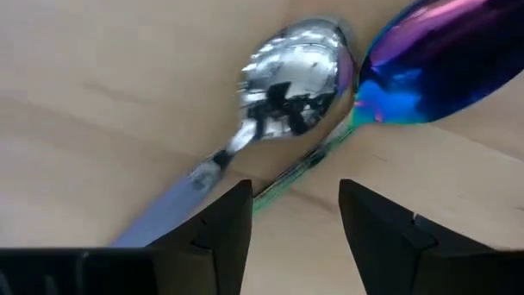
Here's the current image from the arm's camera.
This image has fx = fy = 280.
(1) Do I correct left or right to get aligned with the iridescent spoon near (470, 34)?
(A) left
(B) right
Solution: B
